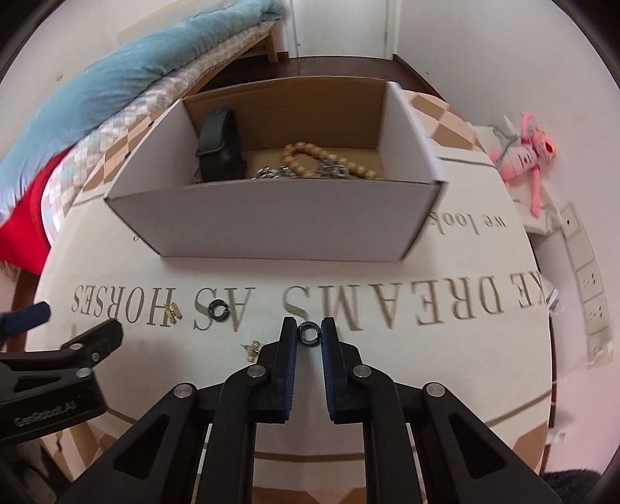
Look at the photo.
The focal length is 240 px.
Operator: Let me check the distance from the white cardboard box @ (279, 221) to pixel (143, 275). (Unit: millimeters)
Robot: Best guess: 127 mm.
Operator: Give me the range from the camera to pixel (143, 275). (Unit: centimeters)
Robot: Looks like 15.6 cm.
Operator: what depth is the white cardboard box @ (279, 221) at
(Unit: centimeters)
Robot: Depth: 11.6 cm.
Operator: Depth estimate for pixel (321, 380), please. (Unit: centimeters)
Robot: It's 12.0 cm away.
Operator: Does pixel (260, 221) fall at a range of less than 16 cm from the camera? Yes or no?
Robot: Yes.
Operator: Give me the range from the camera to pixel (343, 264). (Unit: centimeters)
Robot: Somewhere near 14.9 cm.
